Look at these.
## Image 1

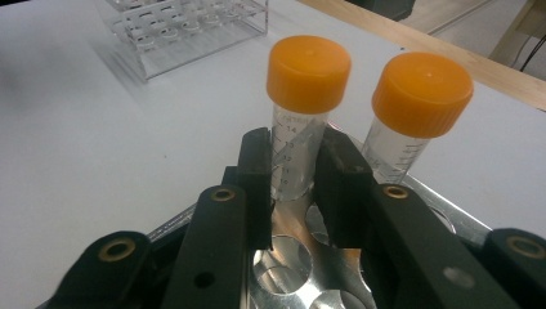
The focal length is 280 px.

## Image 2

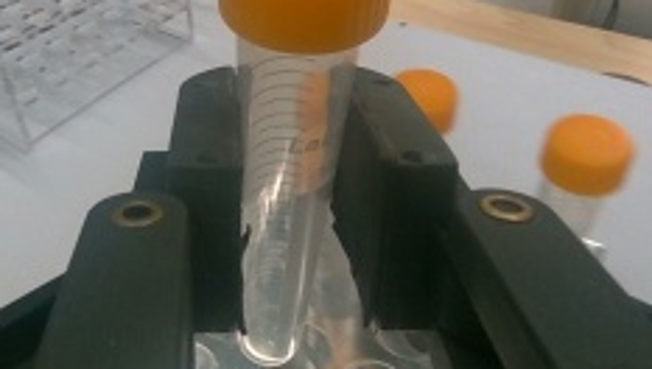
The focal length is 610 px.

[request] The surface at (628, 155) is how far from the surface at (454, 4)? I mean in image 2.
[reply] roughly 39.9cm
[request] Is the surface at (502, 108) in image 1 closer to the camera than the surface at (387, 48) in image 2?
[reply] yes
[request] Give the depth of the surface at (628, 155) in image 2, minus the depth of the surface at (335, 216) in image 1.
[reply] 8.4cm
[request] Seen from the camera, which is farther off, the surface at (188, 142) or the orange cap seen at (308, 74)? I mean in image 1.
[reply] the surface at (188, 142)
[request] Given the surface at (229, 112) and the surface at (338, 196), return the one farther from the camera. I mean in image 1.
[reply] the surface at (229, 112)
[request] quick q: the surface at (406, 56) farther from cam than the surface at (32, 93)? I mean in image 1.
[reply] no
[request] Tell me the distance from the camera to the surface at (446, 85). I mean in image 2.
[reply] roughly 18.1cm
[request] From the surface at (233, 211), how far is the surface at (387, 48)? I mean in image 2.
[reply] roughly 37.4cm
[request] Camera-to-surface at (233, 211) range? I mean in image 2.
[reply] roughly 8.0cm
